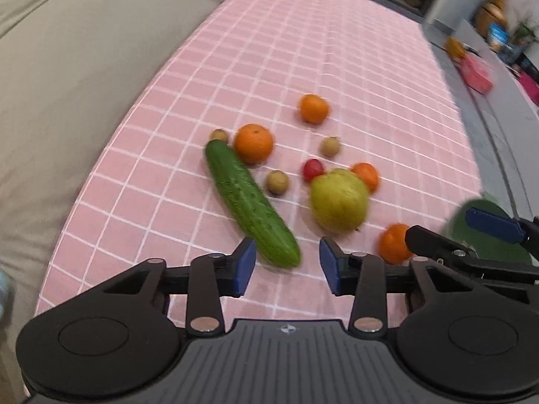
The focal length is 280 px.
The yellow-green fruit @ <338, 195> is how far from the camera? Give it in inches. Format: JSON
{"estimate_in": 10.4}

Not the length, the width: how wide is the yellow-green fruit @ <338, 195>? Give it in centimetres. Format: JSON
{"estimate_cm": 5.9}

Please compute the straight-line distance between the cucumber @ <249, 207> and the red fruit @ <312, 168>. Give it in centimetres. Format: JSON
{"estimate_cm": 9.6}

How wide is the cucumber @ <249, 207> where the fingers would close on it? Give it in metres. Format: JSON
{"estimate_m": 0.036}

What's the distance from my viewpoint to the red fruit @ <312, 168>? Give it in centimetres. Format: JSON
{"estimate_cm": 31.6}

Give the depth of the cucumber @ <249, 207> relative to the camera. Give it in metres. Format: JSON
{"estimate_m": 0.254}

